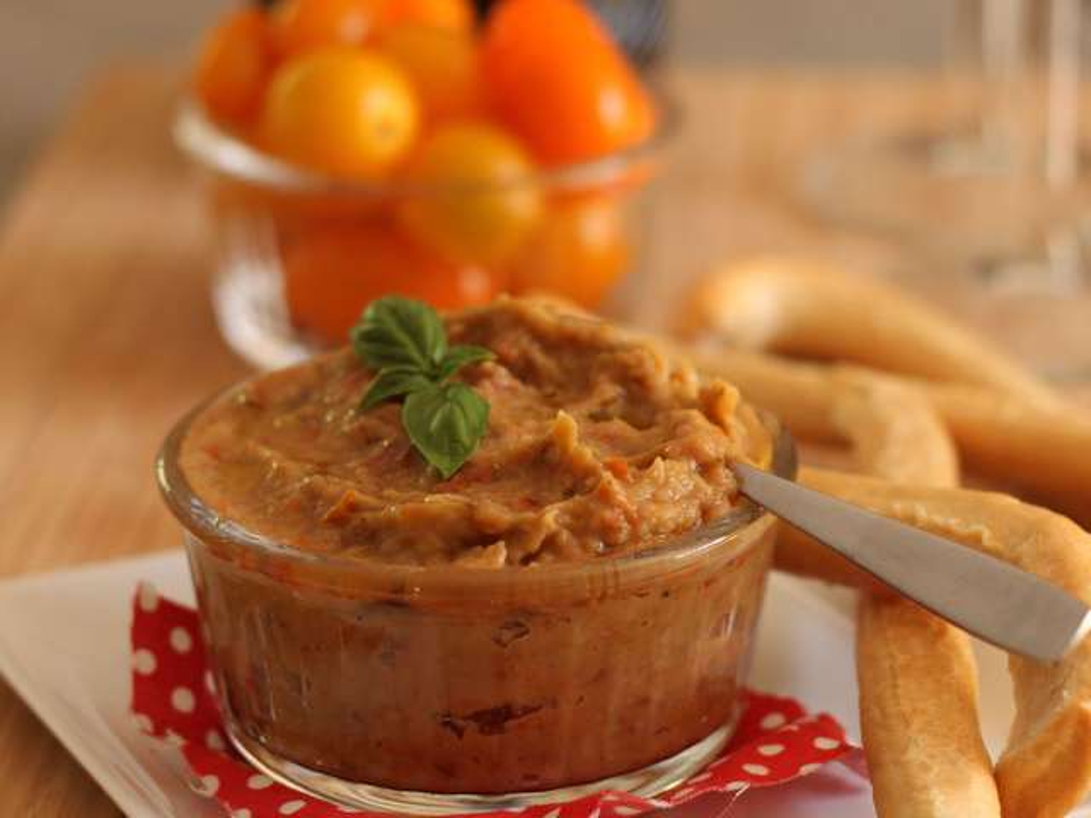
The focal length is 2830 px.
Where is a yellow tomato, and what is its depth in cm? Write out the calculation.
Location: (340, 113)
Edges: (265, 108), (416, 118)
Size in pixels = √((416 - 265)² + (118 - 108)²) = 151 px
Real size ≈ 2.9 cm
Depth = focal length · real size / size in pixels = 2830 · 2.9 / 151 = 54.4 cm
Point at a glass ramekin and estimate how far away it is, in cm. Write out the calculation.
Location: (474, 660)
Edges: (208, 660), (745, 665)
Size in pixels = √((745 - 208)² + (665 - 660)²) = 537 px
Real size ≈ 7.3 cm
Depth = focal length · real size / size in pixels = 2830 · 7.3 / 537 = 38.5 cm
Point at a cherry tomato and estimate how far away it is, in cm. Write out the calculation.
Location: (369, 276)
Edges: (285, 276), (498, 283)
Size in pixels = √((498 - 285)² + (283 - 276)²) = 213 px
Real size ≈ 4.1 cm
Depth = focal length · real size / size in pixels = 2830 · 4.1 / 213 = 54.5 cm
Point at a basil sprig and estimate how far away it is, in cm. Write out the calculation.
Location: (421, 379)
Edges: (377, 300), (467, 459)
Size in pixels = √((467 - 377)² + (459 - 300)²) = 183 px
Real size ≈ 2.6 cm
Depth = focal length · real size / size in pixels = 2830 · 2.6 / 183 = 40.2 cm
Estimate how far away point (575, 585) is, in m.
0.373
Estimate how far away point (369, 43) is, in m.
0.562
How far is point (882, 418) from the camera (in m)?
0.470
